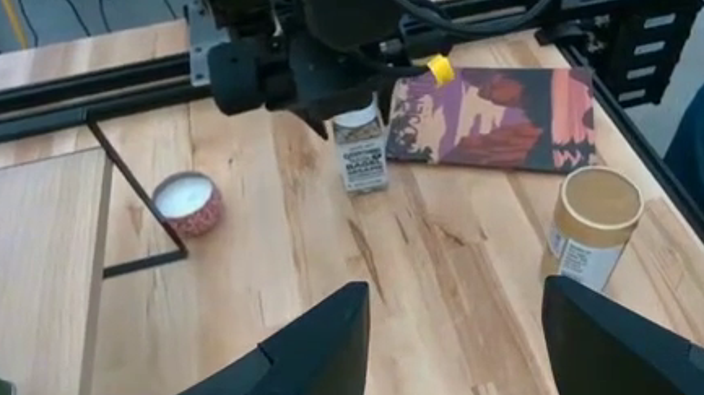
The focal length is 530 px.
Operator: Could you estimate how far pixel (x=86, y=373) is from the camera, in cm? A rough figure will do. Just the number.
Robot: 30
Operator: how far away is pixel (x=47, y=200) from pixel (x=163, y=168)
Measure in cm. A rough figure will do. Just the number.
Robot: 23
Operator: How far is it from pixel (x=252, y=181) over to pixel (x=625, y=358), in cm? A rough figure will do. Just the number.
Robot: 52
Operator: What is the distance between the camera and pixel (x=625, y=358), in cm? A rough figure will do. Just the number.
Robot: 7
